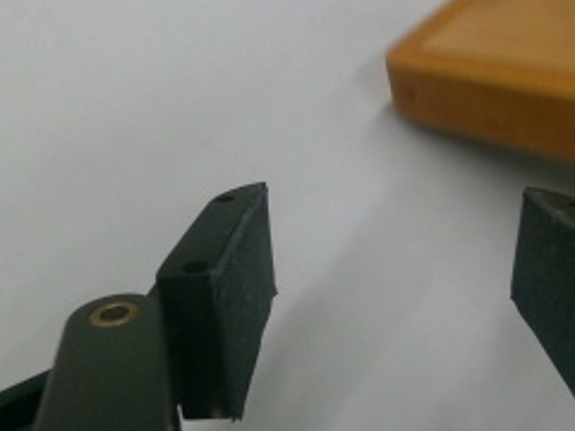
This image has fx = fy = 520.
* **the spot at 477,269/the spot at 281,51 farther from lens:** the spot at 281,51
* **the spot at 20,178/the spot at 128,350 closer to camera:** the spot at 128,350
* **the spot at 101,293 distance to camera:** 14 cm
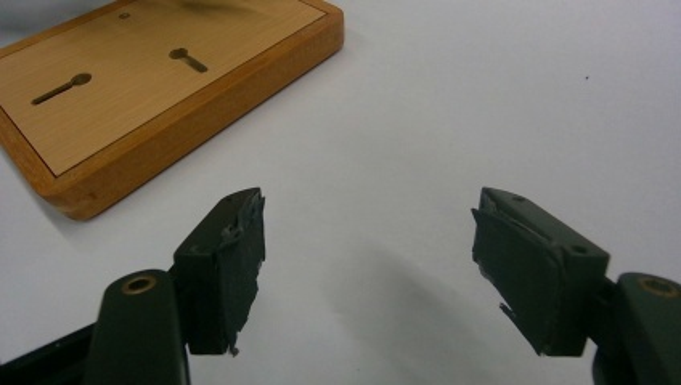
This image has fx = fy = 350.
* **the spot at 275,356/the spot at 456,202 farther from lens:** the spot at 456,202
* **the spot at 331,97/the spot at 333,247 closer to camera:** the spot at 333,247
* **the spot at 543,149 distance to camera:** 17 cm
